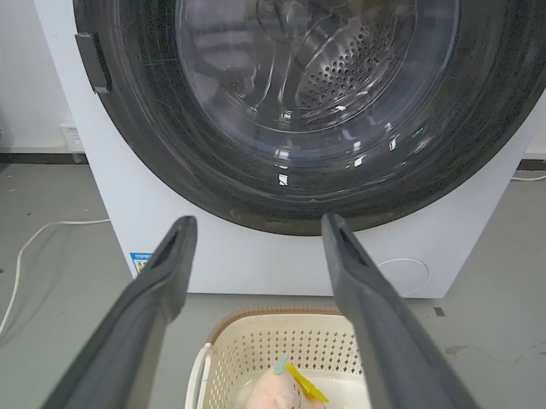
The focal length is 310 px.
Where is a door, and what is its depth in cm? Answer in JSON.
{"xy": [167, 143], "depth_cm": 39.0}
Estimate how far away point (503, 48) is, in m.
0.300
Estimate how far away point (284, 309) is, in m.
0.447
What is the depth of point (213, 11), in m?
0.347
